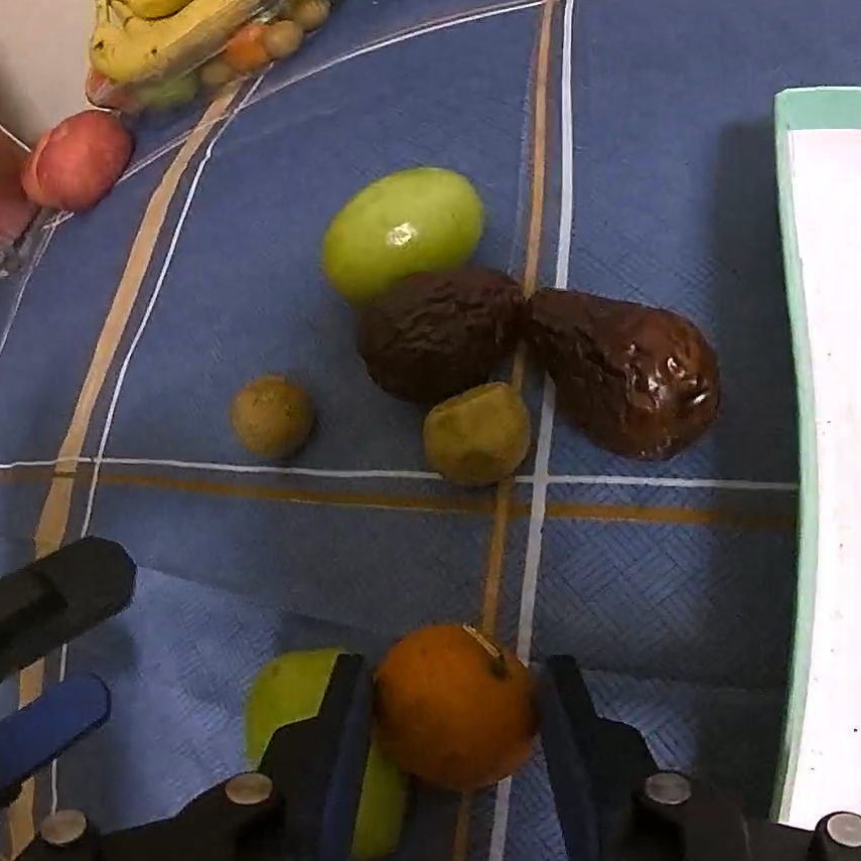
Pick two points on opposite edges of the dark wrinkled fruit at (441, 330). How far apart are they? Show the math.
True span: about 4.5 cm
Endpoints: (364, 365), (522, 294)
Span in pixels = sqrt((522 - 364)^2 + (365 - 294)^2) = 173 px
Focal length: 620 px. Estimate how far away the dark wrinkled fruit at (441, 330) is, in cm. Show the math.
Depth = focal length * true span / span in pixels = 620 * 4.5 / 173 = 16.1 cm
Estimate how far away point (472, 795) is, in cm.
13.5
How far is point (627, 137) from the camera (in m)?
0.163
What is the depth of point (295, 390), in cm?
18.0
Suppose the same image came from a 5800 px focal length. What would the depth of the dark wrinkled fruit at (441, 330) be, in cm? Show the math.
Depth = focal length * true span / span in pixels = 5800 * 4.5 / 173 = 150.9 cm
